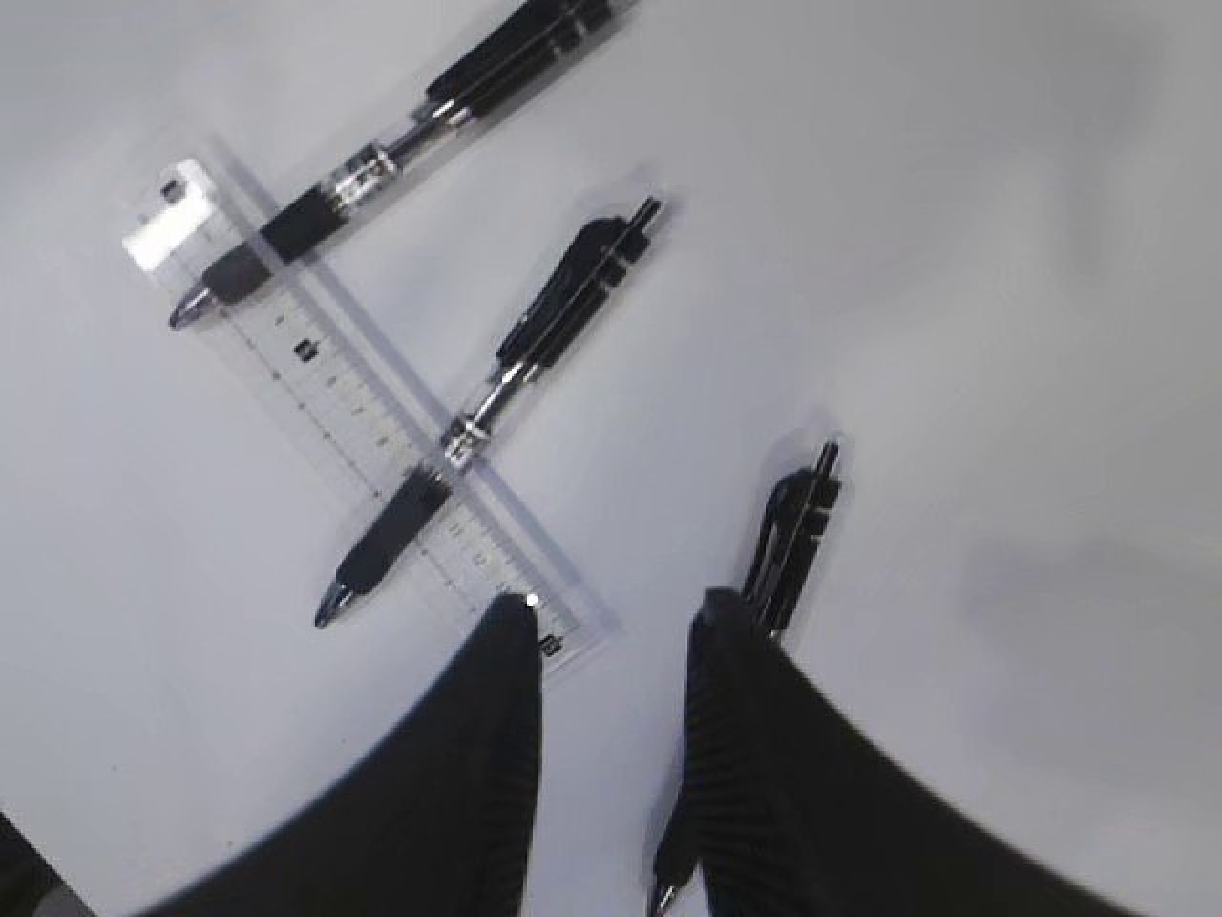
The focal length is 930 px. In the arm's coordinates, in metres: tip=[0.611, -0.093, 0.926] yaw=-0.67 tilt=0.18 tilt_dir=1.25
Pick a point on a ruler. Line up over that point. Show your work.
Ruler: pixel (373, 402)
Spot straight below the gripper: (627, 389)
Error right in the picture ≈ -0.067 m
Error up in the picture ≈ -0.002 m
Picture right, in the arm's axes = (cos(yaw), sin(yaw)) = (cos(-0.67), sin(-0.67)) = (0.784, -0.621)
Picture up, in the arm's axes = (-sin(yaw), cos(yaw)) = (0.621, 0.784)
Move = error right × picture right + error up × picture up = -0.067 × (0.784, -0.621) + (-0.002) × (0.621, 0.784) = (-0.054, 0.040) m
Goal = tip + move = (0.611, -0.093) + (-0.054, 0.040) = (0.557, -0.053) m
Length of the move = √((-0.054)² + 0.040²) = 0.067 m
Lined up before the move (within 0.02 m)? 0.067 ≥ 0.02, so no
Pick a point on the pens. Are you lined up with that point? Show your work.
Pens: pixel (556, 325)
Spot straight below the gripper: (627, 389)
Error right in the picture ≈ -0.018 m
Error up in the picture ≈ 0.019 m
Picture right, in the arm's axes = (cos(yaw), sin(yaw)) = (cos(-0.67), sin(-0.67)) = (0.784, -0.621)
Picture up, in the arm's axes = (-sin(yaw), cos(yaw)) = (0.621, 0.784)
Move = error right × picture right + error up × picture up = -0.018 × (0.784, -0.621) + 0.019 × (0.621, 0.784) = (-0.002, 0.026) m
Goal = tip + move = (0.611, -0.093) + (-0.002, 0.026) = (0.609, -0.067) m
Length of the move = √((-0.002)² + 0.026²) = 0.026 m
Lined up (within 0.02 m)? 0.026 ≥ 0.02, so no
